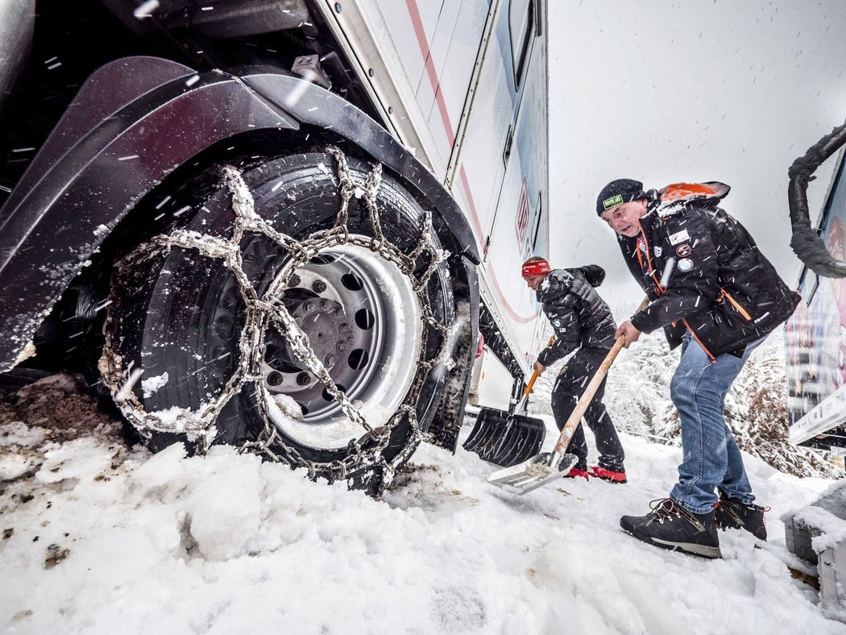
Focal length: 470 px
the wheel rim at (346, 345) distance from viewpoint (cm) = 142.3
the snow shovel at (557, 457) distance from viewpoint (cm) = 211.3
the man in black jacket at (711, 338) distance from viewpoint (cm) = 181.5
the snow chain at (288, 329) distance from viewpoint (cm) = 111.3
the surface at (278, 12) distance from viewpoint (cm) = 101.8
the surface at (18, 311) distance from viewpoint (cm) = 77.7
